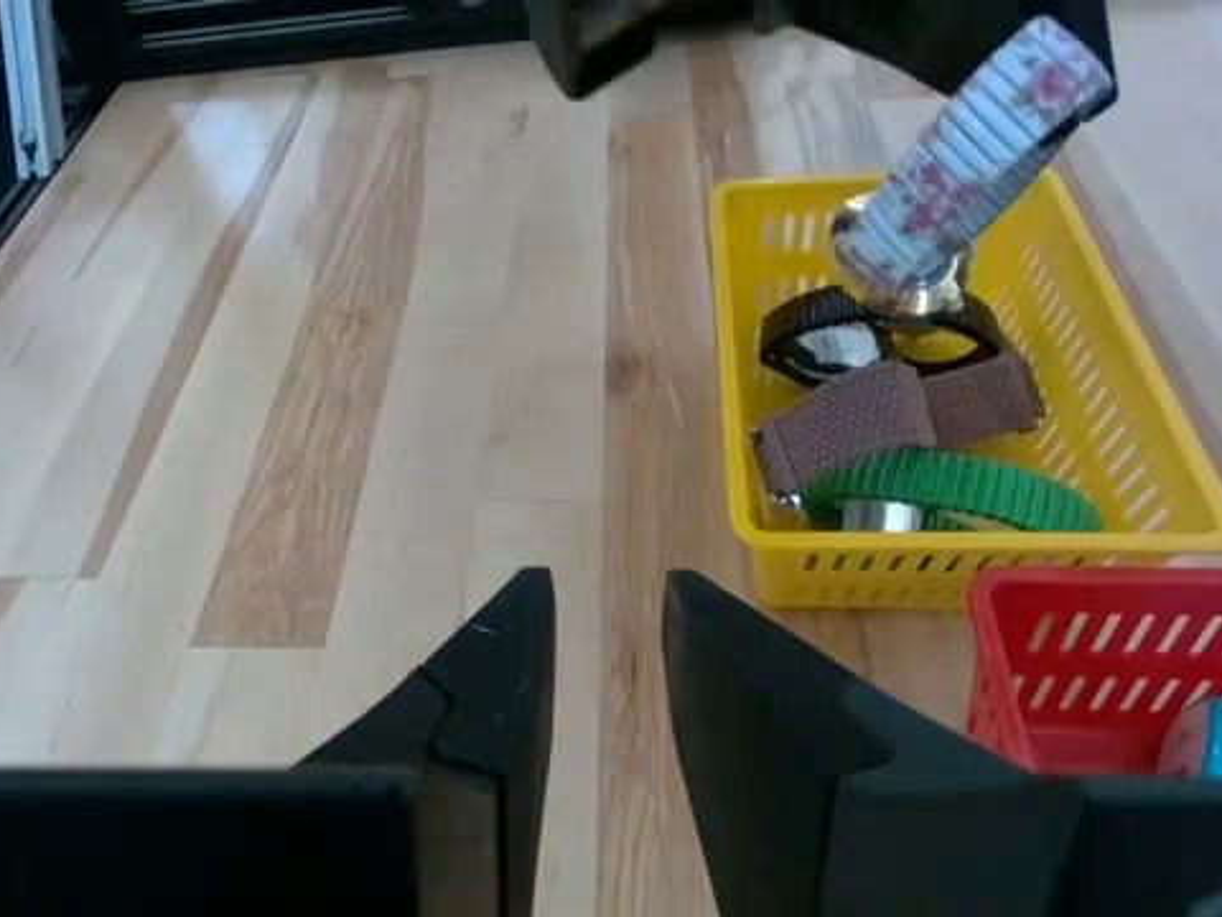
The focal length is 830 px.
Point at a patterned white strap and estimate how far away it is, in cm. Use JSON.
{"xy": [978, 154], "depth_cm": 18.3}
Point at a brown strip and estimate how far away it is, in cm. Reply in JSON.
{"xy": [874, 419], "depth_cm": 21.0}
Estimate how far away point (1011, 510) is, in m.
0.216
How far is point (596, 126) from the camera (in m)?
0.433
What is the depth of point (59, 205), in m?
0.452
